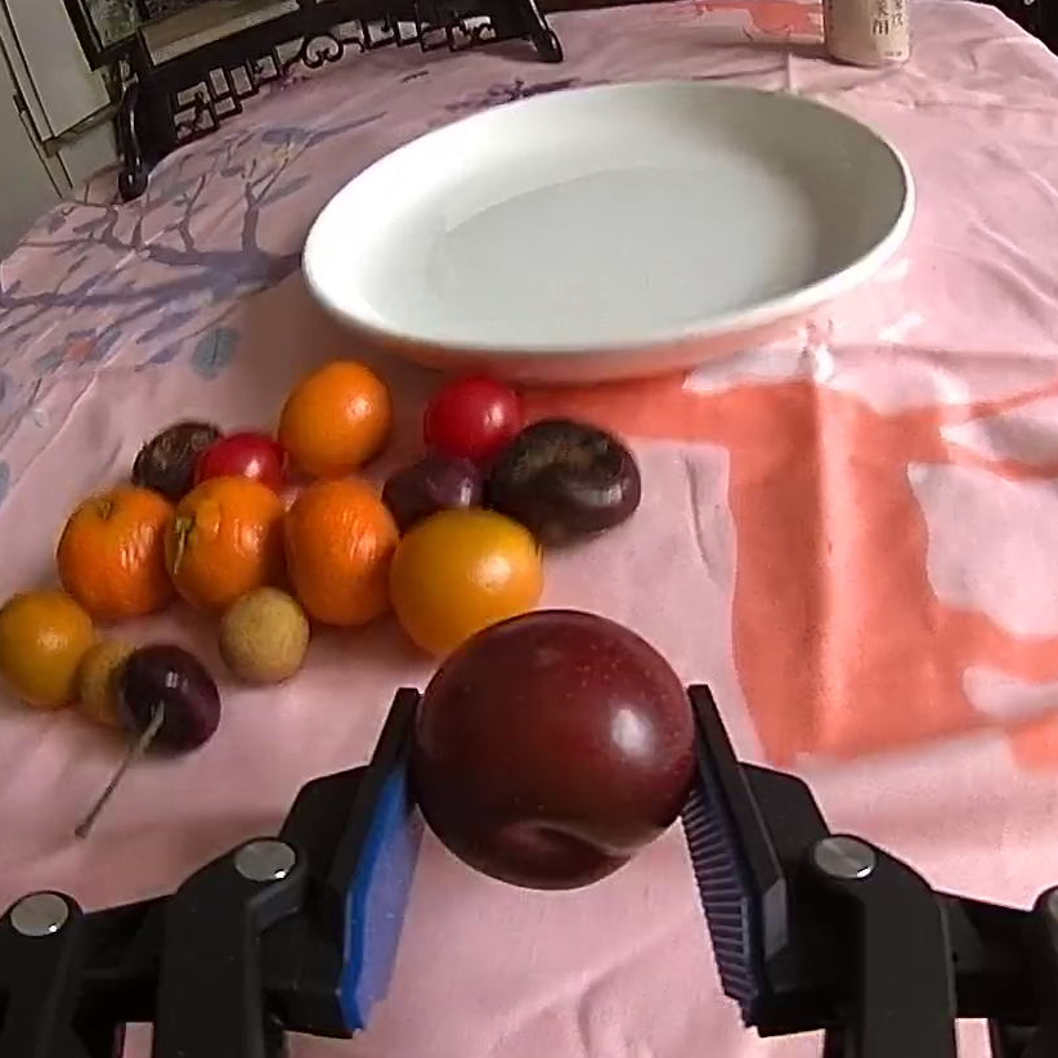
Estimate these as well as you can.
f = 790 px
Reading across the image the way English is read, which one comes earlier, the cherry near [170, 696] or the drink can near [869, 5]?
The cherry.

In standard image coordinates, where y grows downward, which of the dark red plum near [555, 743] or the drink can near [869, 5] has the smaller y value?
The drink can.

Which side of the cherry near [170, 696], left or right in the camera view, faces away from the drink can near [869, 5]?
Left.

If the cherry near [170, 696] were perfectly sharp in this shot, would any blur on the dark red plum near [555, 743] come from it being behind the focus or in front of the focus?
In front of the focus.

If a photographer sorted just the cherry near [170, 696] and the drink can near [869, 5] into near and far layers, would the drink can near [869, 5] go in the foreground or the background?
The background.

